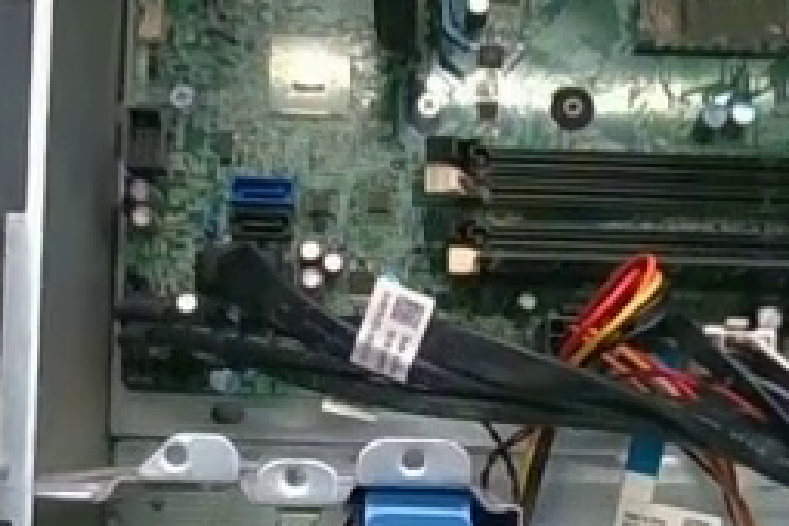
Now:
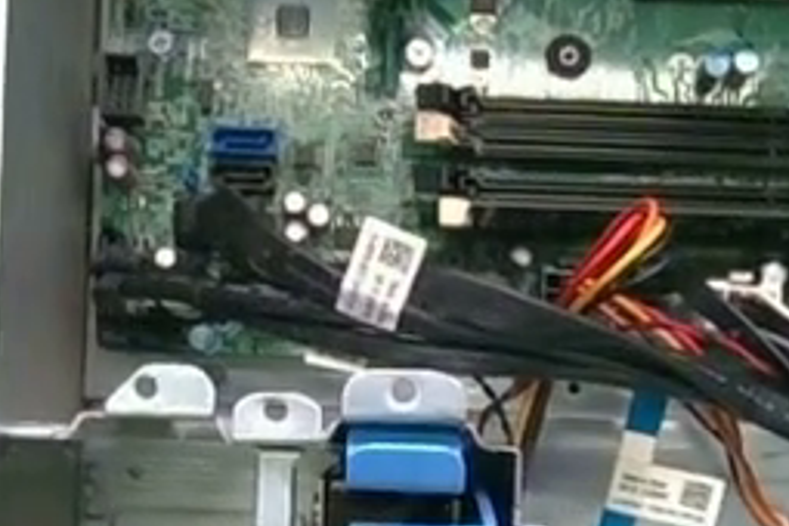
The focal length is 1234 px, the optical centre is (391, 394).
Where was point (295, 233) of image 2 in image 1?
[311, 280]
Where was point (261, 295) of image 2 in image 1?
[280, 347]
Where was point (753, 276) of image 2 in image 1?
[748, 321]
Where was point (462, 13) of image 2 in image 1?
[470, 67]
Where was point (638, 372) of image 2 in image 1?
[637, 420]
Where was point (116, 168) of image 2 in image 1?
[139, 218]
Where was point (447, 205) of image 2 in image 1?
[455, 254]
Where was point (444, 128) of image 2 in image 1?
[452, 180]
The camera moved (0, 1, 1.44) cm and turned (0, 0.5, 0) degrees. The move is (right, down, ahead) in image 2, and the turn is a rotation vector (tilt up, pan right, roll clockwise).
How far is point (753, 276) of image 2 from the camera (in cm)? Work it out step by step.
In image 1: (748, 321)
Lens distortion: small
With the camera's turn undone = (748, 321) rotated by (0, -0.5, 0) degrees = (736, 321)
Shift in y = 321 - 276 = 45 px
Pixels from centre = 321 - 394 = -73 px
Depth = (focal length · move down - pixels from centre · move ahead) / shift = (1234 · 1 - (-73) · 1.44) / 45 = (1234 - (-105.12)) / 45 = 1339.12 / 45 = 29.8 cm
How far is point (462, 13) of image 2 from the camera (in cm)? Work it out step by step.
In image 1: (470, 67)
Lens distortion: small
With the camera's turn undone = (470, 67) rotated by (0, -0.5, 0) degrees = (459, 67)
Shift in y = 67 - 13 = 54 px
Pixels from centre = 67 - 394 = -327 px
Depth = (focal length · move down - pixels from centre · move ahead) / shift = (1234 · 1 - (-327) · 1.44) / 54 = (1234 - (-470.88)) / 54 = 1704.88 / 54 = 31.6 cm
